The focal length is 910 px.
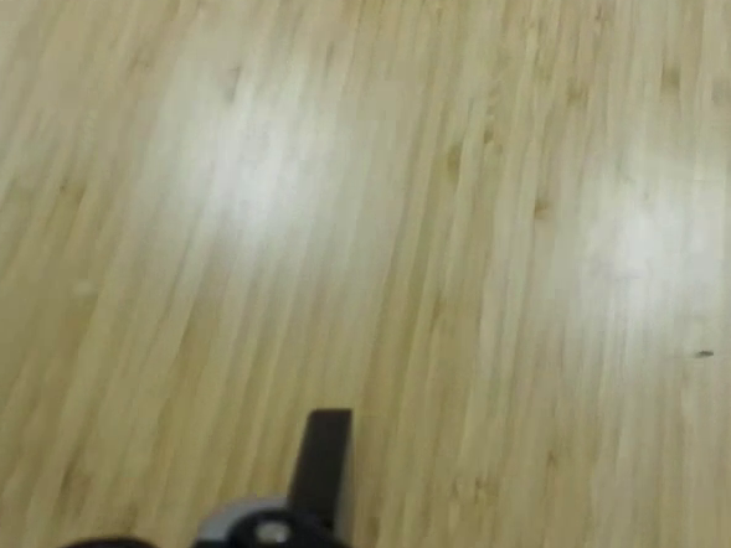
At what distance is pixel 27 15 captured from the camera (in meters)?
0.349

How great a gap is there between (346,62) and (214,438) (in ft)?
0.520

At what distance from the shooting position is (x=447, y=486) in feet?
0.976

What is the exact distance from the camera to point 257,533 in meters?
0.113

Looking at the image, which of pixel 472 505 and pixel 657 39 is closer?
pixel 472 505

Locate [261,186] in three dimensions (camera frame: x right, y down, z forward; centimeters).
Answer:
(-3.7, -3.1, 33.5)

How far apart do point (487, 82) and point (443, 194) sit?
57 mm

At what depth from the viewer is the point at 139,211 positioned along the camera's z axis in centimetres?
32.4

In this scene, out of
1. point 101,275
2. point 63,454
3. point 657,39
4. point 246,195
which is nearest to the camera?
point 63,454

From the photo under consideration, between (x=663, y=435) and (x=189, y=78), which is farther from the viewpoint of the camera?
(x=189, y=78)

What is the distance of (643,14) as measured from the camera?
1.316 ft

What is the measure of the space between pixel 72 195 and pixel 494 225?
0.150 meters

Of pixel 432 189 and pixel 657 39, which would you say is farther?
pixel 657 39

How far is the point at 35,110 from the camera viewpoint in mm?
333

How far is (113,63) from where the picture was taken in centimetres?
34.7

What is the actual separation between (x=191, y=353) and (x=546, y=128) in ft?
0.549

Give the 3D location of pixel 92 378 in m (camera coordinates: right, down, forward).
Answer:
(-0.086, 0.034, 0.296)

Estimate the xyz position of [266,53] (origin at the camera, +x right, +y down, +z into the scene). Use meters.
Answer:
(-0.037, -0.084, 0.360)

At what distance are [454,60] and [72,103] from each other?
14.7 cm

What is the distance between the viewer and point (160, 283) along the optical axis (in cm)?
31.4

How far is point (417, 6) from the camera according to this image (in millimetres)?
382

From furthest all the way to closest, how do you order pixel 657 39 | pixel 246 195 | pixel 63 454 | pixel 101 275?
pixel 657 39, pixel 246 195, pixel 101 275, pixel 63 454

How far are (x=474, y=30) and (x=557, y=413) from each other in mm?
166
